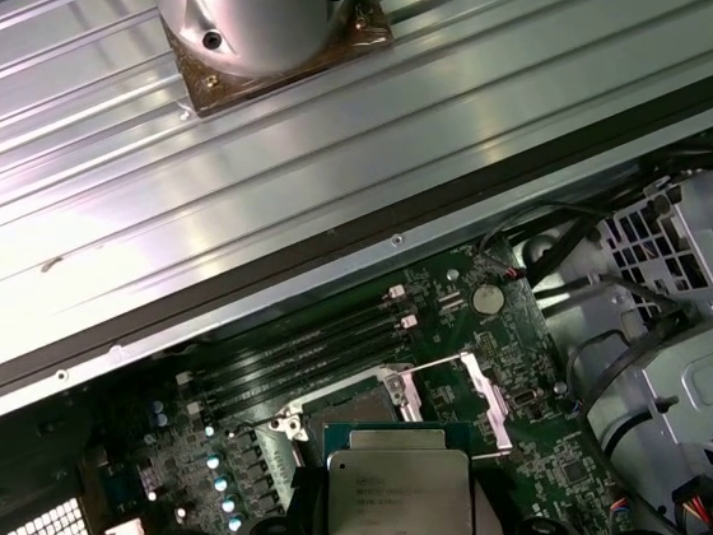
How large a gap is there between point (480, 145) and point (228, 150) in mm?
188

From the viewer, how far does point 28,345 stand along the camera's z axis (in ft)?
1.213

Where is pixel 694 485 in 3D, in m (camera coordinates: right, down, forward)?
(0.191, 0.123, 0.277)

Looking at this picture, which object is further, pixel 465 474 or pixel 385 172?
pixel 385 172

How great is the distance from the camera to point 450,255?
0.339 meters

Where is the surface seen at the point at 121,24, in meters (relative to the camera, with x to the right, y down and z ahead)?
(-0.186, -0.192, 0.399)

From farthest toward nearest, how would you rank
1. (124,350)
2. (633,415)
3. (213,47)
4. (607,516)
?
1. (213,47)
2. (633,415)
3. (607,516)
4. (124,350)

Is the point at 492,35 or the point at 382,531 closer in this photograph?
the point at 382,531

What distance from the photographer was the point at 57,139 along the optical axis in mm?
389

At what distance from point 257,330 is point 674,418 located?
0.800 feet

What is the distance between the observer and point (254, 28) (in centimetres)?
33.1

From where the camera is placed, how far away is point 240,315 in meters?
0.191

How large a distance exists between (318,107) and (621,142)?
0.790 ft

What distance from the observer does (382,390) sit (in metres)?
0.326

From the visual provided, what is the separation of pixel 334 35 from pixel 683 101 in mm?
250

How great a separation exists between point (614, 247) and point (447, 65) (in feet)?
0.590

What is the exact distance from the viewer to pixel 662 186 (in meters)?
0.269

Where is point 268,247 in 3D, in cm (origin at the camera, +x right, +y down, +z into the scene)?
(-6.4, -1.4, 36.8)

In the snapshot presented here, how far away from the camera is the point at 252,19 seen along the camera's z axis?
1.065 ft

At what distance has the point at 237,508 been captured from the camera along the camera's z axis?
324mm

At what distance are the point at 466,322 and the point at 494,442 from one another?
0.079 meters

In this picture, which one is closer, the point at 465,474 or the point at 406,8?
the point at 465,474

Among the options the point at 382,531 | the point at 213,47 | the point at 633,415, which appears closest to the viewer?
the point at 382,531
